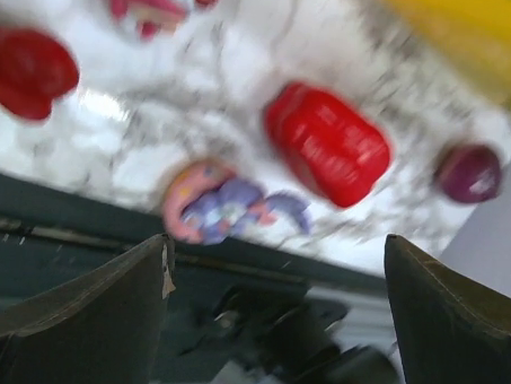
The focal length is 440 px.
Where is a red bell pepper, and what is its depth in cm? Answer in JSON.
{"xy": [336, 153], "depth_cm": 29.0}
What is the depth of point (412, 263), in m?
0.117
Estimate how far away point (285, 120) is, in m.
0.282
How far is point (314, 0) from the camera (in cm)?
28.9
